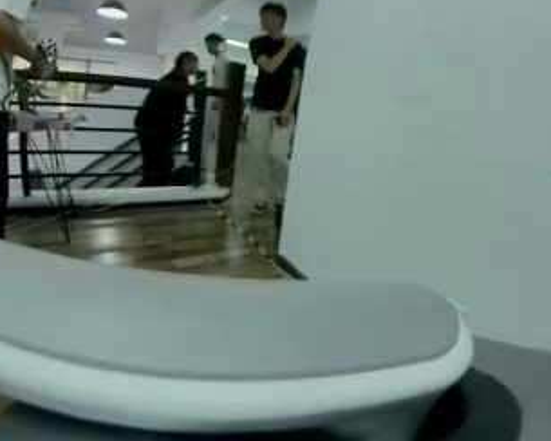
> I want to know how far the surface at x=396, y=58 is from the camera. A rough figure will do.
78 cm.
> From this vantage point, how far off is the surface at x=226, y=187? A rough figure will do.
252 cm.
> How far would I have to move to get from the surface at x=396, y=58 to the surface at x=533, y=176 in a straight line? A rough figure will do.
60 cm.
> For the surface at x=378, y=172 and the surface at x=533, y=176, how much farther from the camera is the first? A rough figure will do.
44 cm.
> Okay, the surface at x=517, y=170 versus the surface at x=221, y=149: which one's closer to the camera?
The surface at x=517, y=170.
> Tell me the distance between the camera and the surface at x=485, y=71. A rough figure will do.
54 cm.
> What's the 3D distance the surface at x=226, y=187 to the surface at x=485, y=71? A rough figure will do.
223 cm.
